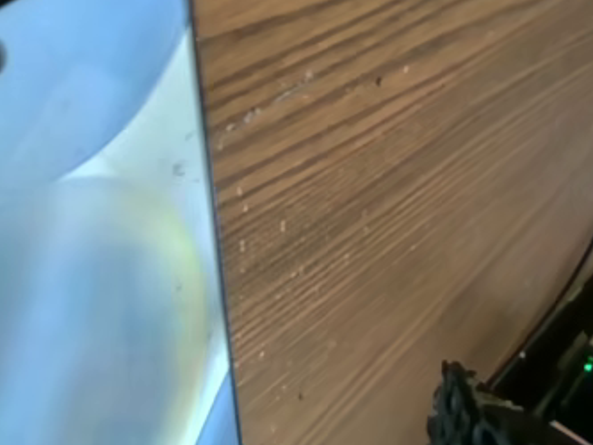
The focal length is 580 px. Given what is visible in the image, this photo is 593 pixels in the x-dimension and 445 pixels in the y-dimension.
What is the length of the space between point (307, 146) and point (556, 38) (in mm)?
127

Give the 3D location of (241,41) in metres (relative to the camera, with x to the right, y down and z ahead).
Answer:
(-0.010, -0.032, 0.101)

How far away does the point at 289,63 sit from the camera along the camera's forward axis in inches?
4.46

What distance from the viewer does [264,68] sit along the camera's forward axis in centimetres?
10.9

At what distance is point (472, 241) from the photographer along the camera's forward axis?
0.819 feet

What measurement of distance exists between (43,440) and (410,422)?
0.836 feet

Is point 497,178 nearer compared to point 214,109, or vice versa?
point 214,109

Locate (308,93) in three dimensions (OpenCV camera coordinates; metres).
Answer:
(0.002, -0.027, 0.122)

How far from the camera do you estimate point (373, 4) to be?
124mm

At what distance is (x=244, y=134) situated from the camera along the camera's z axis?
0.114 meters

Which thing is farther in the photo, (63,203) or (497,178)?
(497,178)

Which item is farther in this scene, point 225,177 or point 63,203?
point 225,177

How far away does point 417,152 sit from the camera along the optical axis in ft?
0.568

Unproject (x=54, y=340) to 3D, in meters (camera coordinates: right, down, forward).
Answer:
(-0.038, 0.019, 0.088)

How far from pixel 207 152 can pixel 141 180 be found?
18 millimetres

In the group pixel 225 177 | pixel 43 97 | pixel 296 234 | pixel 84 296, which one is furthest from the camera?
pixel 296 234

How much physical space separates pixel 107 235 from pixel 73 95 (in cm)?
2.5

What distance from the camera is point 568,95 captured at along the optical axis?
25.1 centimetres

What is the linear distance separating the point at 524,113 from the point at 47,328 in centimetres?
19.2

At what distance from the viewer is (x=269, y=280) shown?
0.482ft

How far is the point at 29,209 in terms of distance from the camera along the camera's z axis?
73mm

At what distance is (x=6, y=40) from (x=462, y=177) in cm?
17.2

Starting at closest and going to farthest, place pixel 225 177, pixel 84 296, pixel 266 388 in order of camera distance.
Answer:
pixel 84 296
pixel 225 177
pixel 266 388
